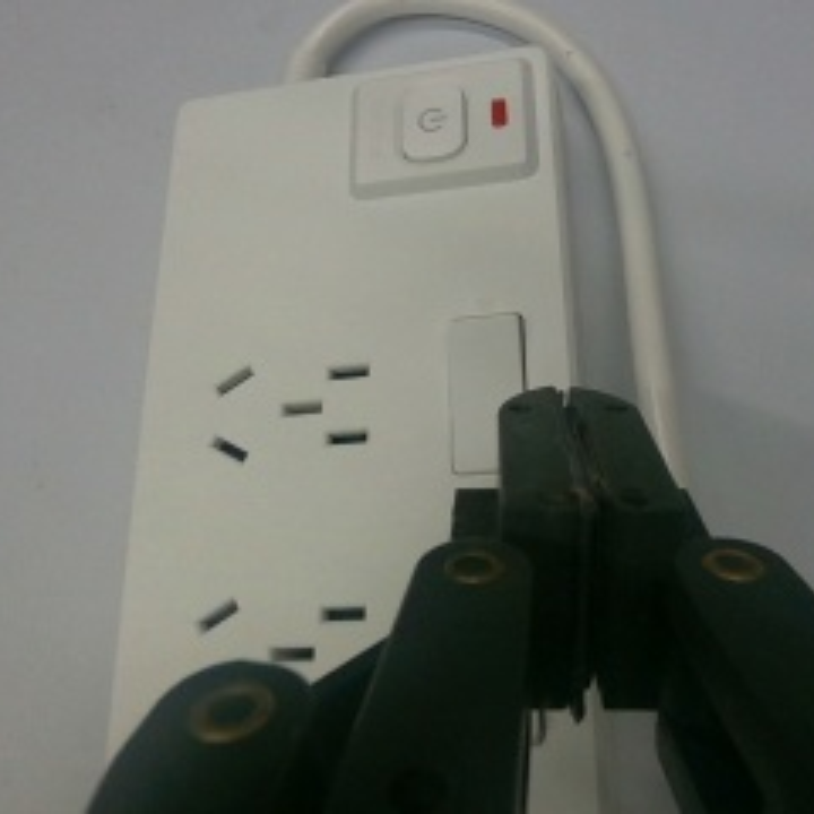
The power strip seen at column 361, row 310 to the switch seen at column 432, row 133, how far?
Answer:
They're about 1.5 in apart.
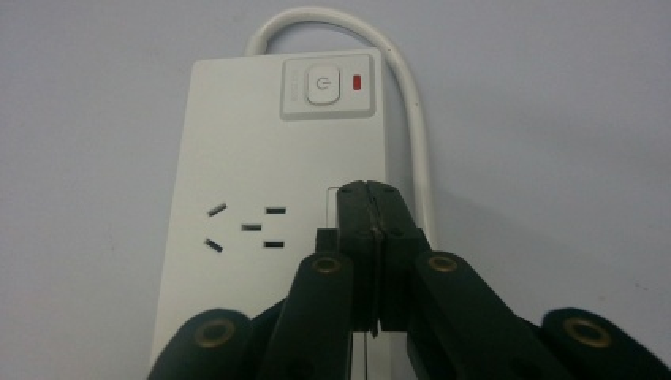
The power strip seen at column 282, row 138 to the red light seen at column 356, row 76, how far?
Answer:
They're about 1.5 in apart.
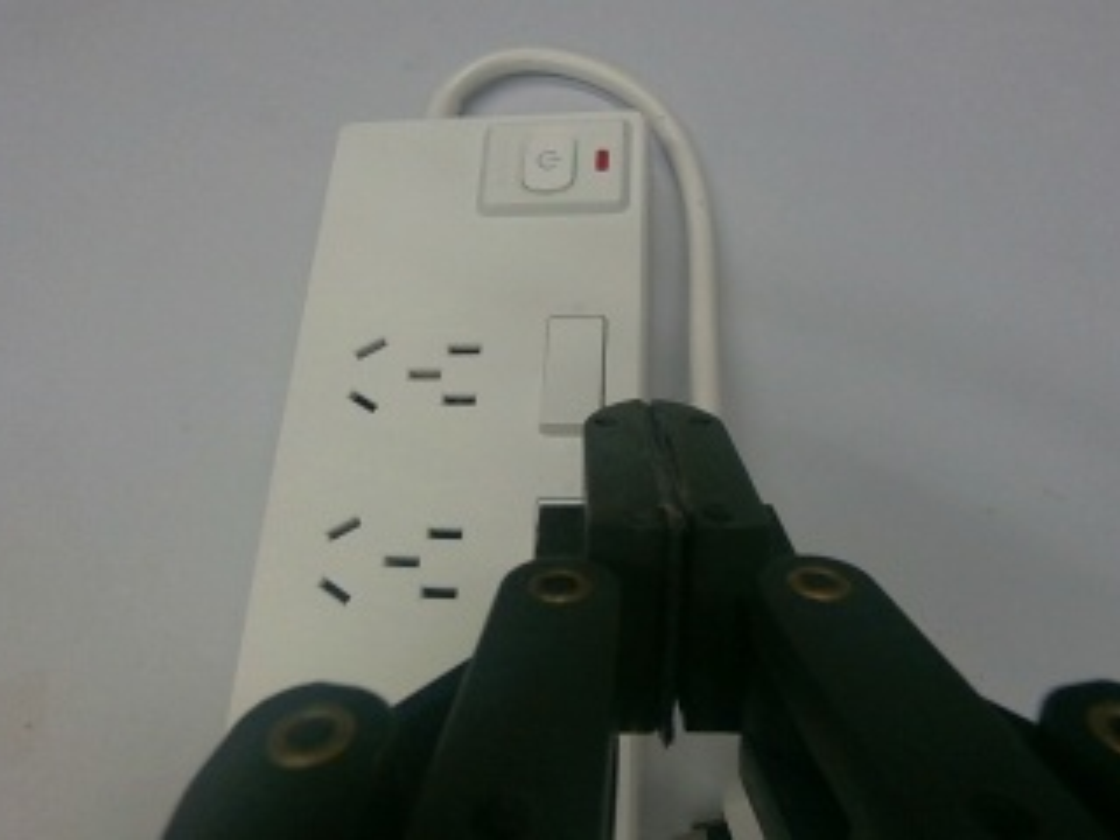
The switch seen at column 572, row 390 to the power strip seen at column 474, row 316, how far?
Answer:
They're about 1.2 in apart.
